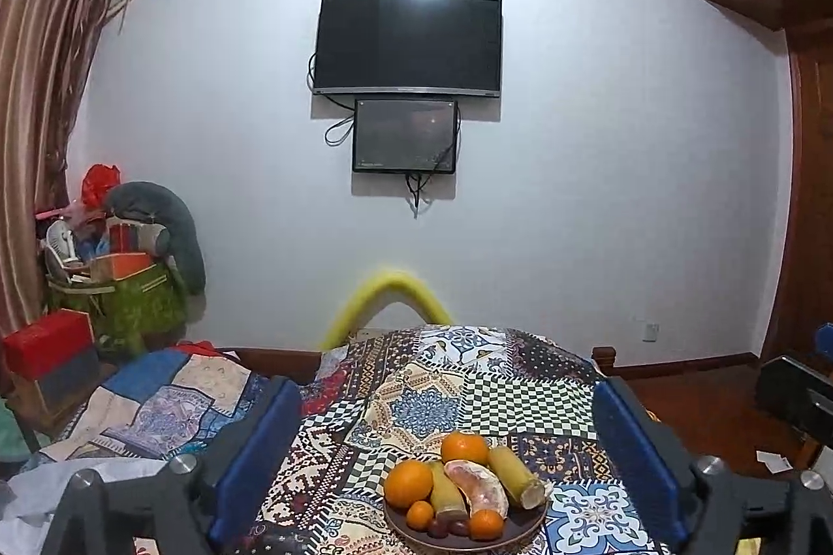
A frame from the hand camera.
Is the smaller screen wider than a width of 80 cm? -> No.
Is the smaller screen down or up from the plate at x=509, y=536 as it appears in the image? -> up
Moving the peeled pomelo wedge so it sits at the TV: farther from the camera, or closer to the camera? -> farther
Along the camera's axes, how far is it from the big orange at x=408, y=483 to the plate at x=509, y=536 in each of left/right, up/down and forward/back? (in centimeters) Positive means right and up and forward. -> (11.2, -4.8, -4.4)
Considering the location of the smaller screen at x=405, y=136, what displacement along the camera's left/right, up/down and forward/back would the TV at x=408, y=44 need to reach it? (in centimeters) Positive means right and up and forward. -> (-1.0, -35.7, 9.0)
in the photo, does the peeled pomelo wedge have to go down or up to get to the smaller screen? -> up
